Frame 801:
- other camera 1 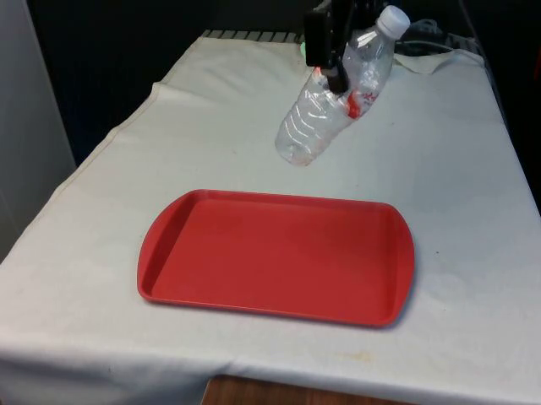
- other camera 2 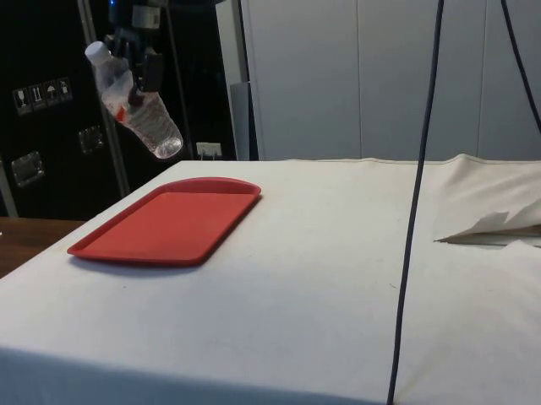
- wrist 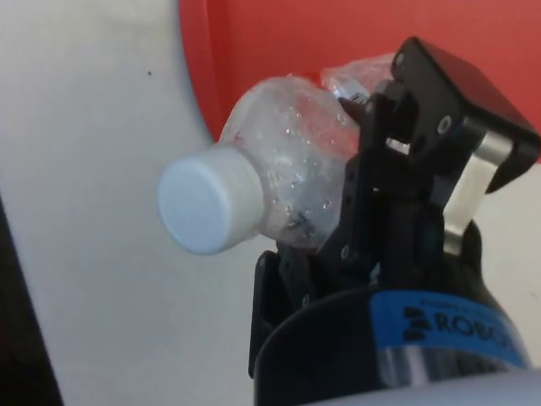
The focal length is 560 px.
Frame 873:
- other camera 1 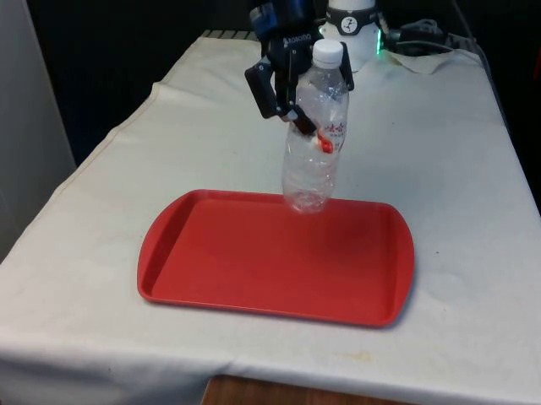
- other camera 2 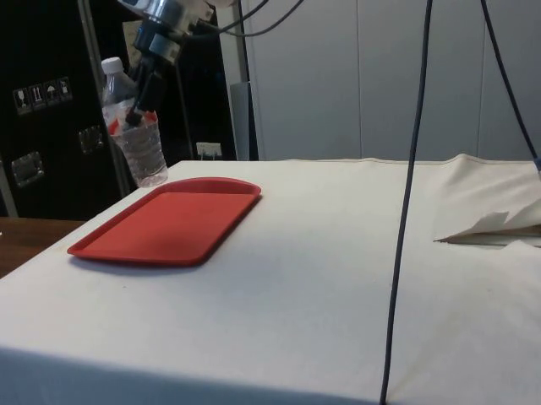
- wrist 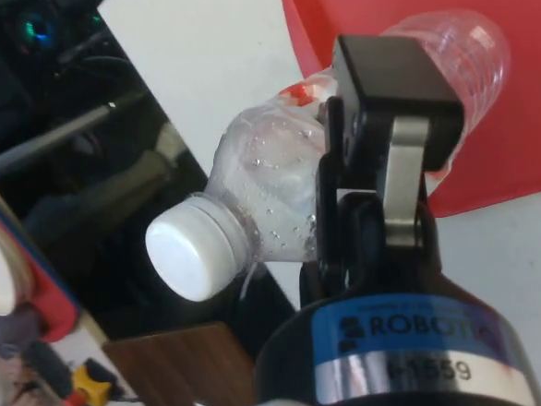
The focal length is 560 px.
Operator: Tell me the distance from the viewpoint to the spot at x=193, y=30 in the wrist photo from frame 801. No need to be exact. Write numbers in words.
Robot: forty-six centimetres
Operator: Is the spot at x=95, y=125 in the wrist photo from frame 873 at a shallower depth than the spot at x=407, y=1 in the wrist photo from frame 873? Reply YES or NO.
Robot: NO
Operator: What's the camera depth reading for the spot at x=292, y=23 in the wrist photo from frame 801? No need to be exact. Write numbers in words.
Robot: forty-seven centimetres
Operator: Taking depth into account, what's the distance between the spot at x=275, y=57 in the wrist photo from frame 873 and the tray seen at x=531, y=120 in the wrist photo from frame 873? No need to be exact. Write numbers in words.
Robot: twenty-two centimetres
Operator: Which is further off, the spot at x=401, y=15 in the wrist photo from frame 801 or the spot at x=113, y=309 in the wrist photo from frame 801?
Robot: the spot at x=113, y=309 in the wrist photo from frame 801
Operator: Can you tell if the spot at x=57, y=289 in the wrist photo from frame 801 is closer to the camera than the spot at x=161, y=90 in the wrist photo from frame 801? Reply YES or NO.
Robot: NO
